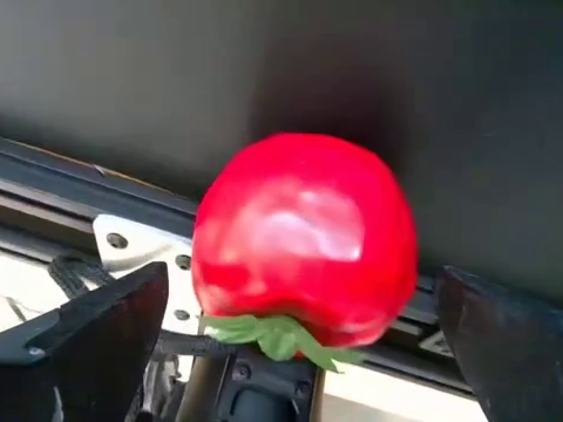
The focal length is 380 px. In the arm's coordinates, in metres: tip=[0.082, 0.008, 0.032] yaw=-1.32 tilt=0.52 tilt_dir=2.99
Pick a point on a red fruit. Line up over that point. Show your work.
Red fruit: at (305, 240)
Where the gripper would land: (324, 174)
Error right in the picture ≈ 0.000 m
Error up in the picture ≈ 0.020 m (measured in the arm's xy plane; from this camera angle, the point appears below the landing spot)
Picture right, in the arm's axes = (cos(yaw), sin(yaw)) = (cos(-1.32), sin(-1.32)) = (0.248, -0.969)
Picture up, in the arm's axes = (-sin(yaw), cos(yaw)) = (0.969, 0.248)
Move = error right × picture right + error up × picture up = 0.000 × (0.248, -0.969) + 0.020 × (0.969, 0.248) = (0.019, 0.005) m
Goal = tip + move = (0.082, 0.008) + (0.019, 0.005) = (0.101, 0.013) m
Length of the move = √(0.019² + 0.005²) = 0.01965 m
Lined up to begin with (within 0.02 m)? 0.01965 < 0.02, so yes
